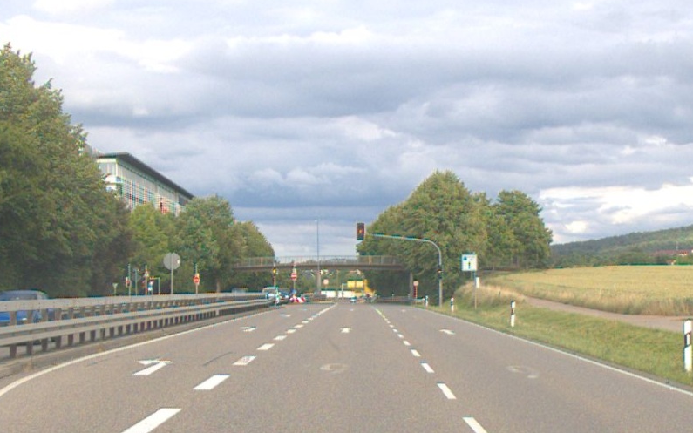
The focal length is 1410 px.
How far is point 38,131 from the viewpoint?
251 feet

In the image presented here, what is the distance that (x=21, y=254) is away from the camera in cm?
7503

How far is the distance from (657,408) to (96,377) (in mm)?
9703

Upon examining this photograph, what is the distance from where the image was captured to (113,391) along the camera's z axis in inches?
800

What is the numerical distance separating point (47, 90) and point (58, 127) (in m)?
2.85

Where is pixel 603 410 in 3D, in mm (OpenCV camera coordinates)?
(3229, 2328, 17541)

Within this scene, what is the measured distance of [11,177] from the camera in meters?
61.9

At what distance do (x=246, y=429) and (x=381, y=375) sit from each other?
379 inches

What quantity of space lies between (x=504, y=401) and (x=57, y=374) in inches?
335

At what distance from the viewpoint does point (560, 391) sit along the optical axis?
20777 mm

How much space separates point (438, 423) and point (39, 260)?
65.2 meters

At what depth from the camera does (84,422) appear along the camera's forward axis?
15759 millimetres

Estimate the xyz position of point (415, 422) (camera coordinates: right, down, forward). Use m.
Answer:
(0.79, 2.24, 15.97)

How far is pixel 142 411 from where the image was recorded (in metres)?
17.1

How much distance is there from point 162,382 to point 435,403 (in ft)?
17.7

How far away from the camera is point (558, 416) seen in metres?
16.9

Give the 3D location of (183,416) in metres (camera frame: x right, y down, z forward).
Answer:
(-1.93, 2.25, 16.56)

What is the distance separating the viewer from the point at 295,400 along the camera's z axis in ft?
61.7
